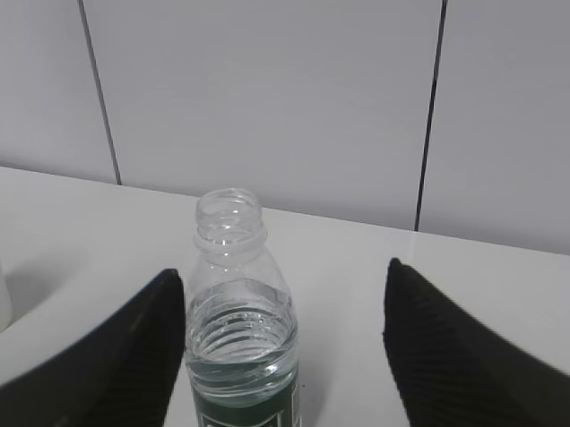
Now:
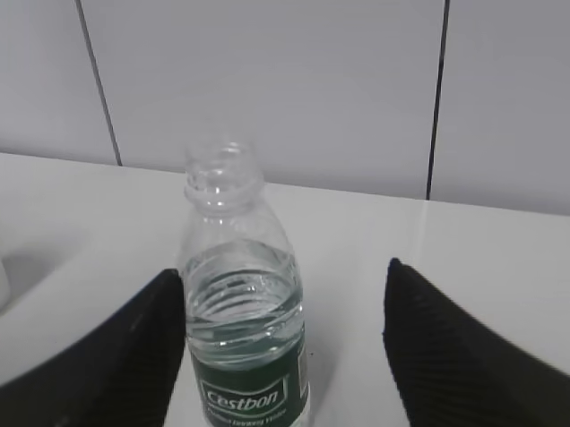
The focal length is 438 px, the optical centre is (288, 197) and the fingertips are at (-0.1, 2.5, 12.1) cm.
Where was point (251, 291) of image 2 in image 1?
[249, 328]
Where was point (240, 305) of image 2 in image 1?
[239, 342]
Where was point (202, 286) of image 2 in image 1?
[204, 322]
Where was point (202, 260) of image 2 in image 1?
[205, 299]
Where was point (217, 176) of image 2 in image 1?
[225, 230]
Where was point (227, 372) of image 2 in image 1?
[225, 408]
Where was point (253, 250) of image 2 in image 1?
[253, 288]
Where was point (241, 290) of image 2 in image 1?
[240, 327]
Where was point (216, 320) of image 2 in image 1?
[216, 359]
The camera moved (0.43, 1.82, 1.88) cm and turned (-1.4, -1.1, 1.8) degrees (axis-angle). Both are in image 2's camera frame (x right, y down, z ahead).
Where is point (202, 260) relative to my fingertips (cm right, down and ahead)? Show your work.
In image 1: (205, 299)
Lens distortion: small
With the camera's turn undone = (205, 299) rotated by (1.4, 1.1, -1.8) degrees = (217, 290)
Parallax in y = 290 - 260 = 30 px
Pixels from centre = 290 - 197 = 93 px
Depth = (focal length · move down - pixels from centre · move ahead) / parallax = (438 · 1.82 - 93 · 1.88) / 30 = (797.16 - 174.84) / 30 = 622.32 / 30 = 20.7 cm
Right of the camera = (x - centre x) · depth / focal length = (202 - 288) · 20.7 / 438 = -4.1 cm
Down from the camera = (y - centre y) · depth / focal length = (260 - 197) · 20.7 / 438 = 3.0 cm
Offset = (right, down, depth) - fingertips = (-4.1, 3.0, 20.7) - (-0.1, 2.5, 12.1) = (-4.0, 0.5, 8.6) cm
Would the fingertips close on that exact spot? no
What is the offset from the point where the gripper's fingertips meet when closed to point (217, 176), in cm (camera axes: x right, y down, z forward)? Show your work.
In image 1: (225, 230)
Lens distortion: small
With the camera's turn undone = (225, 230) rotated by (1.4, 1.1, -1.8) degrees = (235, 221)
Parallax in y = 221 - 176 = 45 px
Pixels from centre = 221 - 197 = 24 px
Depth = (focal length · move down - pixels from centre · move ahead) / parallax = (438 · 1.82 - 24 · 1.88) / 45 = (797.16 - 45.12) / 45 = 752.04 / 45 = 16.7 cm
Right of the camera = (x - centre x) · depth / focal length = (217 - 288) · 16.7 / 438 = -2.7 cm
Down from the camera = (y - centre y) · depth / focal length = (176 - 197) · 16.7 / 438 = -0.8 cm
Offset = (right, down, depth) - fingertips = (-2.7, -0.8, 16.7) - (-0.1, 2.5, 12.1) = (-2.6, -3.3, 4.6) cm
Would the fingertips close on that exact spot? no
